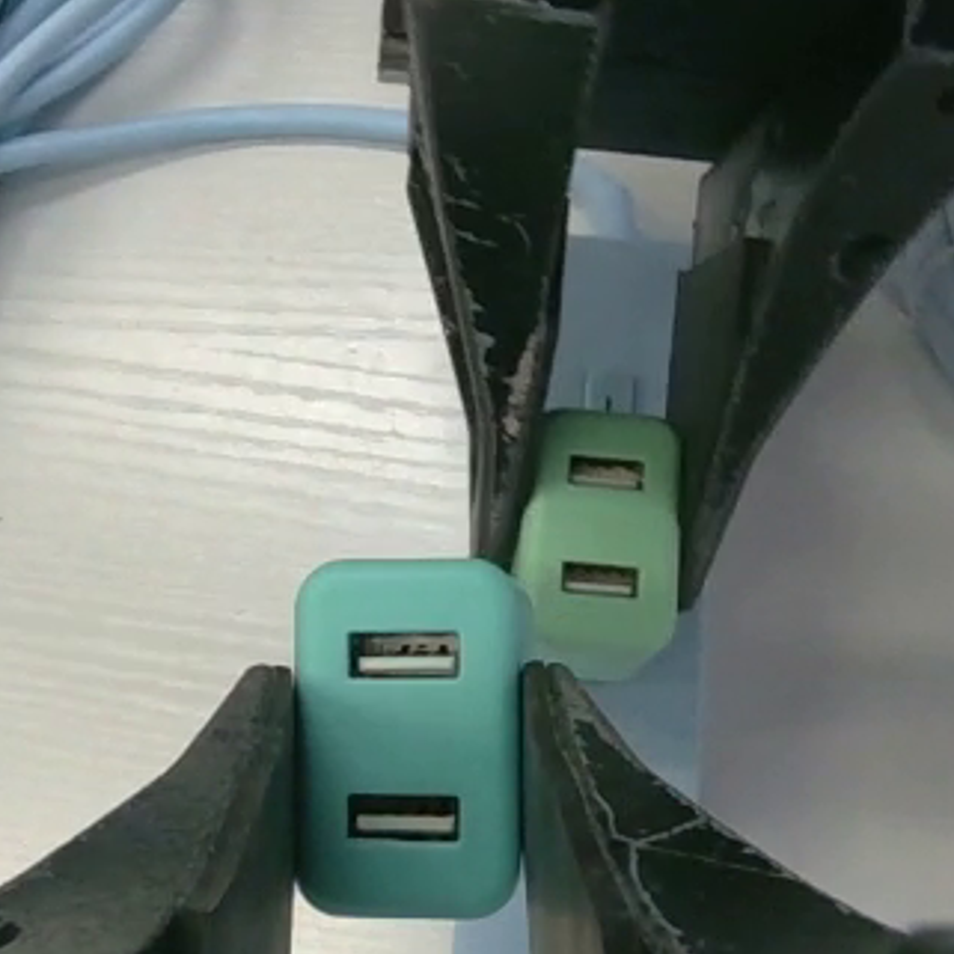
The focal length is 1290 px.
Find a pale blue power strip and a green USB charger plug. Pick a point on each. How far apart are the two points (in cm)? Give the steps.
Pale blue power strip: pixel (619, 271), depth ≈ 26.6 cm
Green USB charger plug: pixel (601, 539), depth ≈ 20.7 cm
Difference in the image plane ≈ 5.7 cm
Depth difference = 26.6 - 20.7 = 5.9 cm
Straight-line distance = sqrt(difference in the image plane^2 + depth difference^2) = sqrt(5.7^2 + 5.9^2) = 8.2 cm
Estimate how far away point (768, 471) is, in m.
0.282
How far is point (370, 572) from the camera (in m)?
0.144
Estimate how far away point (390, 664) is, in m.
0.143
